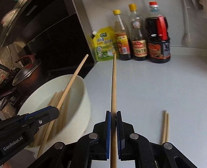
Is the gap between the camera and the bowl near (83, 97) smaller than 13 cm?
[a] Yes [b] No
b

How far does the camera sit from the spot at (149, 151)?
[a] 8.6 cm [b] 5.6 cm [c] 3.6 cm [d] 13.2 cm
b

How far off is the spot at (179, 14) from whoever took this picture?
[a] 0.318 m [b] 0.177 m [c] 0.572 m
a

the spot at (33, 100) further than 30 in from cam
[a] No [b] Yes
a

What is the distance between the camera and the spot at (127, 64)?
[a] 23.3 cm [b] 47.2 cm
b

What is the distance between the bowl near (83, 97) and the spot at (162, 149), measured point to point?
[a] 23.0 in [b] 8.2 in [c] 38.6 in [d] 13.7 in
b

